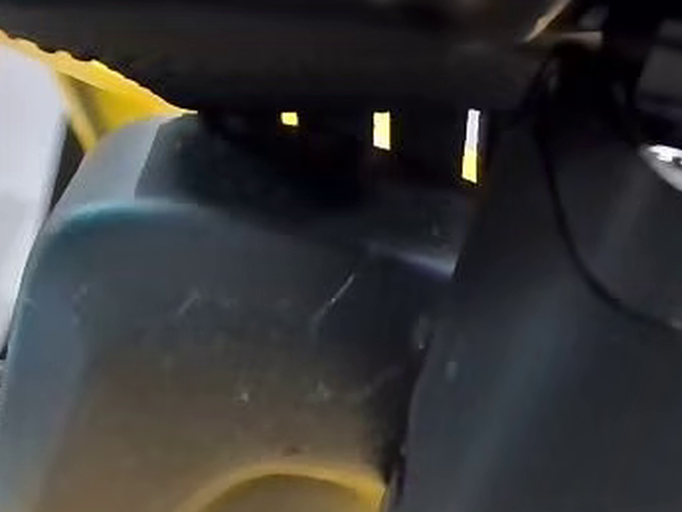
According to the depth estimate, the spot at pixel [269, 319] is 95 millimetres from the camera.
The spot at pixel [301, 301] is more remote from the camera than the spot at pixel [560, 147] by 28 millimetres.
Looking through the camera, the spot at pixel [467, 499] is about 83 millimetres away.
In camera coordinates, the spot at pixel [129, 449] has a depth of 110 millimetres.
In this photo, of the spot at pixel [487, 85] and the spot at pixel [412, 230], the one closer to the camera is the spot at pixel [487, 85].
